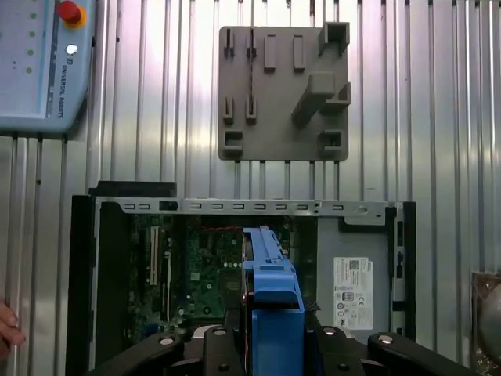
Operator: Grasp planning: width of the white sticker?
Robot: about 4.3 cm
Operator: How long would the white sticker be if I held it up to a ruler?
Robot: about 7.8 cm
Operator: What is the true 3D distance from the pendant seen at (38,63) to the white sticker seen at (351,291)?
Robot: about 54.4 cm
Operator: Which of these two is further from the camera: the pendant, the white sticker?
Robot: the pendant
